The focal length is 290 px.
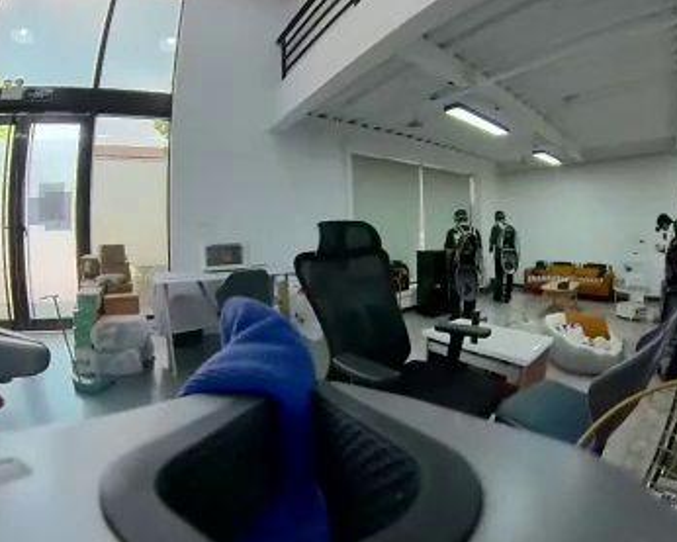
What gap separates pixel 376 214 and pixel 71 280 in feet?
13.11

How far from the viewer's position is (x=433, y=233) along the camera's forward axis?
4999mm

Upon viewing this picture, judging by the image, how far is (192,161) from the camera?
9.133 feet

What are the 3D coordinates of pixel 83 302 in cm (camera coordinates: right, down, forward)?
(-181.3, 27.4, 167.7)

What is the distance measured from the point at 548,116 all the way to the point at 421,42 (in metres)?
2.50

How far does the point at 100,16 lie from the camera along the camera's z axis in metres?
2.01

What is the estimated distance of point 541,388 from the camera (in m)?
1.02

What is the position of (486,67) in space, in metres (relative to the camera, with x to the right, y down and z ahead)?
(1.401, -1.801, 2.212)

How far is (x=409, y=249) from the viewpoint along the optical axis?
187.22 inches

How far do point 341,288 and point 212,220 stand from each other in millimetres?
2323

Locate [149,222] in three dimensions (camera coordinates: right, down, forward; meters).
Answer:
(-2.073, -0.509, 2.827)

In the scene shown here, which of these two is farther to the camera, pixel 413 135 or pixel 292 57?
pixel 413 135

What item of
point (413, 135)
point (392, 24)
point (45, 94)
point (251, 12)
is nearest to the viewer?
point (392, 24)

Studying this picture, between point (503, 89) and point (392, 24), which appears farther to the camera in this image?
point (503, 89)

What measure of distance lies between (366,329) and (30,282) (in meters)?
3.48

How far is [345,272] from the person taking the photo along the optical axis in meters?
1.27

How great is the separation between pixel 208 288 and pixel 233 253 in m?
0.36

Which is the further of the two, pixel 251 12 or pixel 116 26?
pixel 251 12

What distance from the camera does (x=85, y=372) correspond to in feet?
5.51

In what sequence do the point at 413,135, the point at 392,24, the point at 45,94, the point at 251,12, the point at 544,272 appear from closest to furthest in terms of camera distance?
the point at 392,24 → the point at 45,94 → the point at 251,12 → the point at 413,135 → the point at 544,272

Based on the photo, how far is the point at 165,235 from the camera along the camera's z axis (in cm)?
293.7

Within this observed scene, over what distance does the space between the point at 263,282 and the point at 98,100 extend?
9.153ft

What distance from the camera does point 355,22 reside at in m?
1.74
